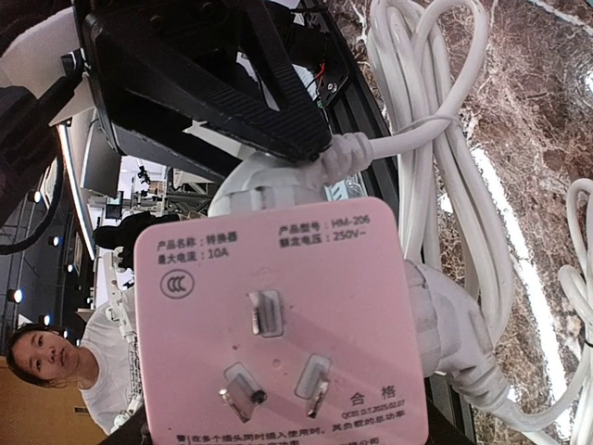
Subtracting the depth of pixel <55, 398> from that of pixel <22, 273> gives 182.2cm.
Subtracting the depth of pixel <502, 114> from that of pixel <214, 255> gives -13.0cm.
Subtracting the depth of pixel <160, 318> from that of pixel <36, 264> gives 361.6cm.
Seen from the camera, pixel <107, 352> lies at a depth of 82.8cm.
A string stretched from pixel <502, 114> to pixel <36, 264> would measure 527.4cm.
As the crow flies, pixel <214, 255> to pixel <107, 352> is 101.9cm.
